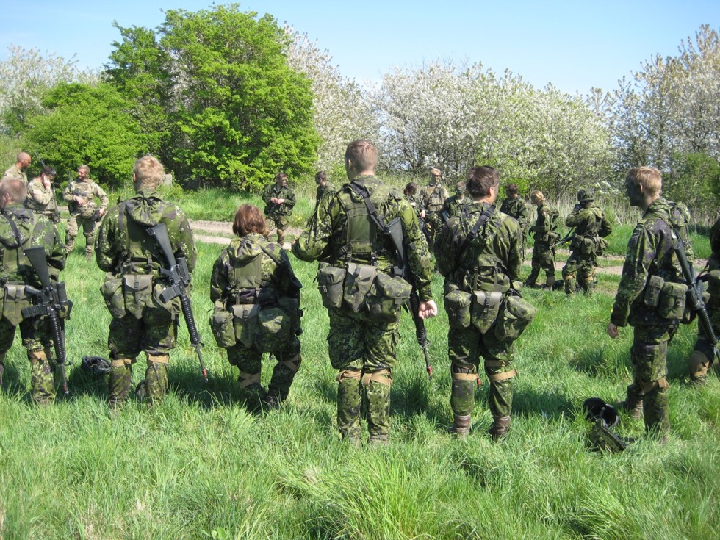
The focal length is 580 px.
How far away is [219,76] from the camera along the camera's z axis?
21.6 m

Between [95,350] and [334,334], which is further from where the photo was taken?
[95,350]

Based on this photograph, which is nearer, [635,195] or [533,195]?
[635,195]

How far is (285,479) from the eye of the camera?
3.33m

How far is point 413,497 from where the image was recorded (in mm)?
2889

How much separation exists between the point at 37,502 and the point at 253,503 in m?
1.12

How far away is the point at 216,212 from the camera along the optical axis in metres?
18.6

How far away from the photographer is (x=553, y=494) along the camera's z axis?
3.13 m

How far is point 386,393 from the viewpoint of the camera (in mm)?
3971

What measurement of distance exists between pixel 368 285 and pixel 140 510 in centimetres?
183

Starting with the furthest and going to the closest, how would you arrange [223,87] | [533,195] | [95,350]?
[223,87], [533,195], [95,350]

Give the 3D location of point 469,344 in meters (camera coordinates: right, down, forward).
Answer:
(0.79, 0.54, 4.16)

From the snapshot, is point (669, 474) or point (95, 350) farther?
point (95, 350)

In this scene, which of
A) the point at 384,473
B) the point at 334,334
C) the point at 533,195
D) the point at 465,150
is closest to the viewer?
the point at 384,473

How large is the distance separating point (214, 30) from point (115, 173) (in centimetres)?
646

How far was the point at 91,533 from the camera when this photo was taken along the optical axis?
9.29 feet

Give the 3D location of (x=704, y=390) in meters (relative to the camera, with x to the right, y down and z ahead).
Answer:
(2.94, 1.03, 4.92)

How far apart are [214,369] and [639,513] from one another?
12.5ft

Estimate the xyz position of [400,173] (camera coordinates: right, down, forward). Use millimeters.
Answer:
(2124, -5106, 30564)

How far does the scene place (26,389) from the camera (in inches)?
194

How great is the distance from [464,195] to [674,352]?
21.9 ft

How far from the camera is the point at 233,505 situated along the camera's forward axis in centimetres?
301

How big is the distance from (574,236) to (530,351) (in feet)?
12.9
